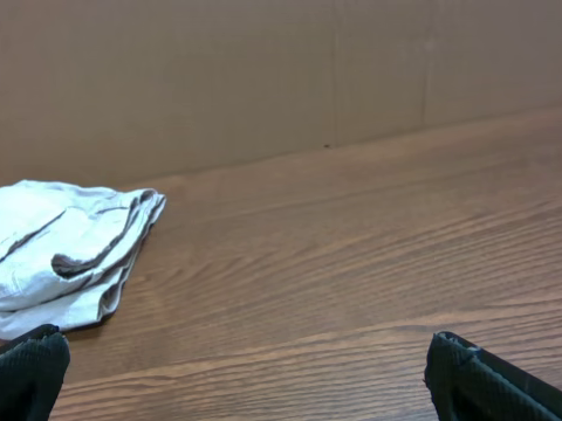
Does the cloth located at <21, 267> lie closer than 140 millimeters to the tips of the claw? No.
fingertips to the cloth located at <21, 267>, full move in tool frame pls Left: 194 millimeters, down: 113 millimeters, forward: 198 millimeters.
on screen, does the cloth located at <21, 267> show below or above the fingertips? Above.
